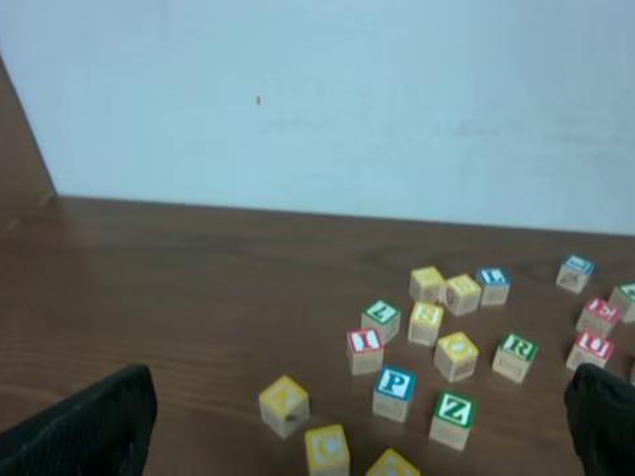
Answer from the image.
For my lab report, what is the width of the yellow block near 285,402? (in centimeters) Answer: Roughly 4.3cm.
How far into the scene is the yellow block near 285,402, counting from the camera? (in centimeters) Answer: Roughly 35.0cm.
